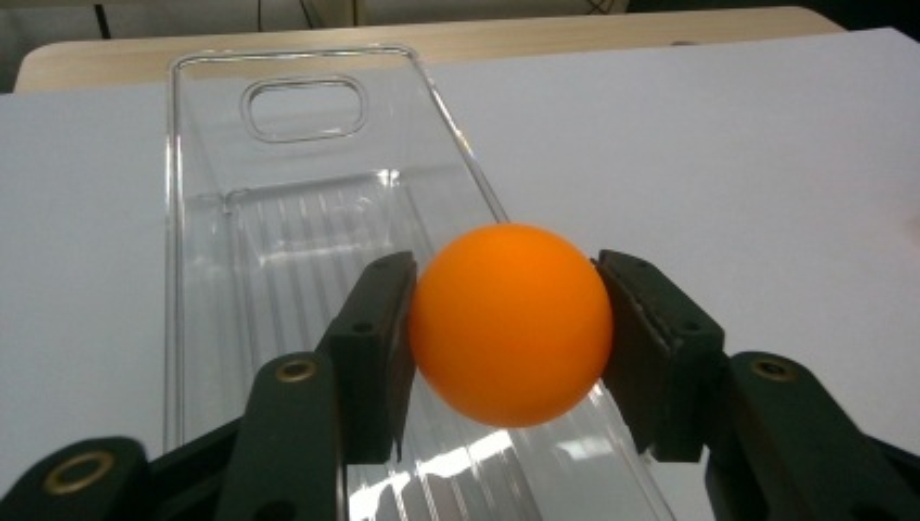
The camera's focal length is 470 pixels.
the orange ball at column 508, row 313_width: 3 cm
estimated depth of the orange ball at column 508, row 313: 7 cm
